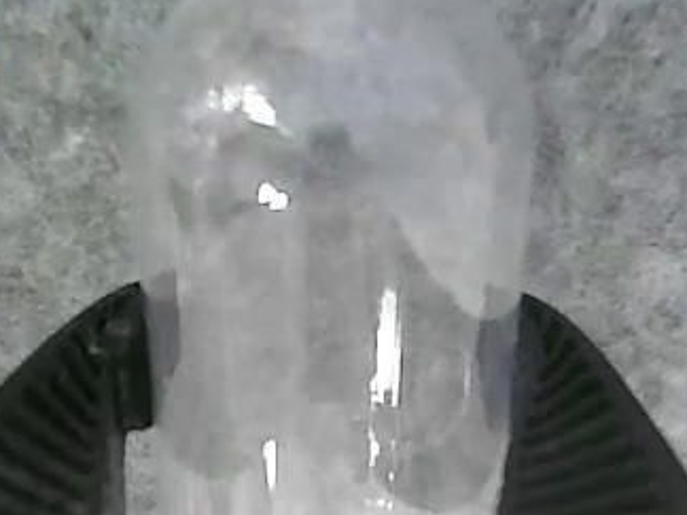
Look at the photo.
- Estimate depth: the point at <191, 196>. In centimetres, please. No need to be exact.
- The point at <191, 196> has a depth from the camera of 13cm.
- How much distance separates the camera from the uncapped bottle at <331, 183> (centimetres)? No need to be exact.
- In camera coordinates, the uncapped bottle at <331, 183> has a depth of 13cm.
- I need to know: is the point at <399, 185> nearer the camera than the point at <66, 496> is?
- No.
- Find the depth of the point at <444, 107>. In centimetres, please. No need to be exact.
- The point at <444, 107> sits 12cm from the camera.
- What's the distance from my viewpoint to the point at <531, 427> (centimetres)? No need to be exact.
- The point at <531, 427> has a depth from the camera of 11cm.
- The point at <599, 132> is less than 30cm from camera, true?
- Yes.
